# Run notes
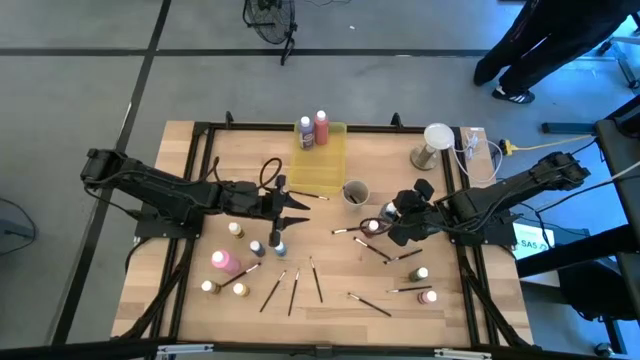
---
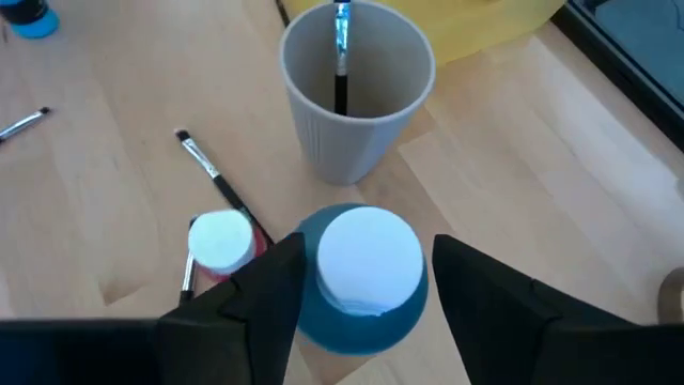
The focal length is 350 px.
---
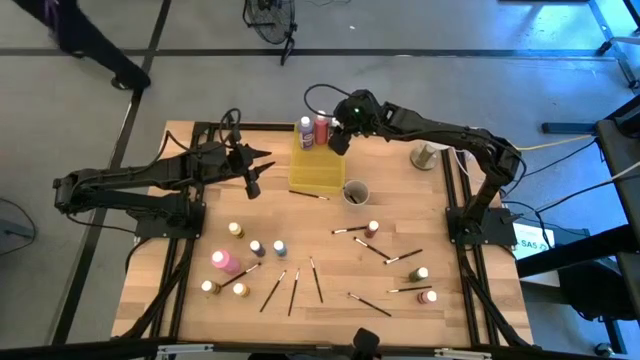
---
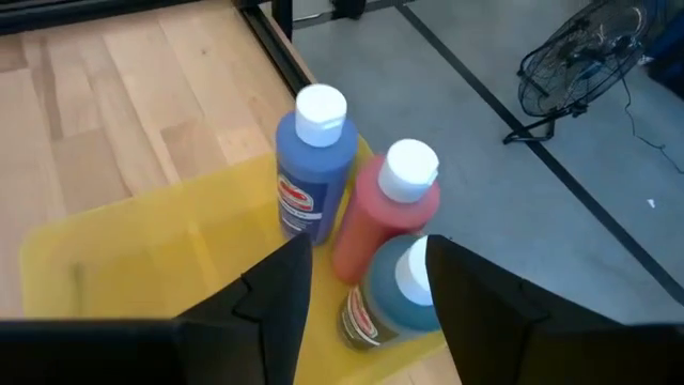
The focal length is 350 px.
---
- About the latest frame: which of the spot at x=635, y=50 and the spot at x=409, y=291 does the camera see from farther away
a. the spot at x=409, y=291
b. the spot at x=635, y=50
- b. the spot at x=635, y=50
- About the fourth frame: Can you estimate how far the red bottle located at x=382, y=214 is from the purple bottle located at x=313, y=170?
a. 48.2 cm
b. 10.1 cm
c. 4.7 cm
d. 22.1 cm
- c. 4.7 cm
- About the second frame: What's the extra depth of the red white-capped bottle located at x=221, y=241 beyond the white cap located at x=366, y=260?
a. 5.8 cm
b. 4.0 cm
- a. 5.8 cm
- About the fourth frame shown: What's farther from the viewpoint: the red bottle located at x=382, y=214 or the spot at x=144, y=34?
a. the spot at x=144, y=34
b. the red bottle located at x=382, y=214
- a. the spot at x=144, y=34
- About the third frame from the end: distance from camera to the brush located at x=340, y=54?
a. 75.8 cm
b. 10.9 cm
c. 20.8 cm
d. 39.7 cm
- c. 20.8 cm
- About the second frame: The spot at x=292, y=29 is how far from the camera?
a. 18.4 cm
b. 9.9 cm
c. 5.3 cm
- a. 18.4 cm
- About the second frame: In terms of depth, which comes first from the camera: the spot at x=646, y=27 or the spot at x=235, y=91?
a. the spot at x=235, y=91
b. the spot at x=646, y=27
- a. the spot at x=235, y=91
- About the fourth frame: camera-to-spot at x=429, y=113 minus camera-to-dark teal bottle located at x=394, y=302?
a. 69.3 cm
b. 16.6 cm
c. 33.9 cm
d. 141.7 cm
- d. 141.7 cm
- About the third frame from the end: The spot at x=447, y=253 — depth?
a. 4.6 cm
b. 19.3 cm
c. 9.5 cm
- c. 9.5 cm
